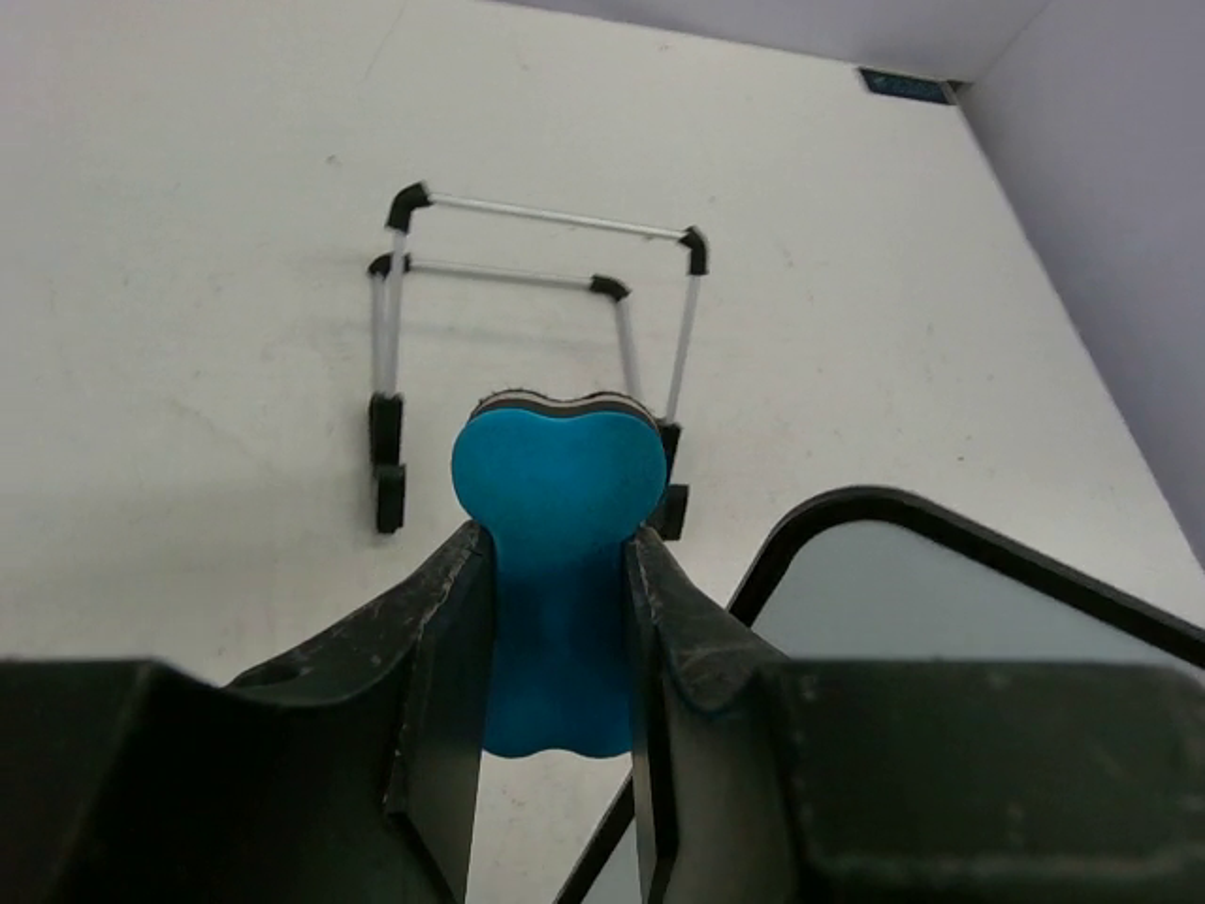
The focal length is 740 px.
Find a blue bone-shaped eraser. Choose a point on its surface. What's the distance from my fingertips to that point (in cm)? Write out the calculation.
Where the fingertips would meet: pixel (561, 542), depth ~ 14.9 cm
Blue bone-shaped eraser: pixel (556, 505), depth ~ 13.3 cm
Forward = object depth - fingertip depth = 13.3 - 14.9 = -1.6 cm
Right of the fingertips ~ 0.0 cm
Down from the fingertips ~ -0.8 cm
Straight-line distance = sqrt(forward**2 + right**2 + down**2) = sqrt((-1.6)**2 + 0.0**2 + (-0.8)**2) = 1.8 cm
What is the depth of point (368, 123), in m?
0.467
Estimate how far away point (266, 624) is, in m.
0.332
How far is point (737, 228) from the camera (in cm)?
53.8
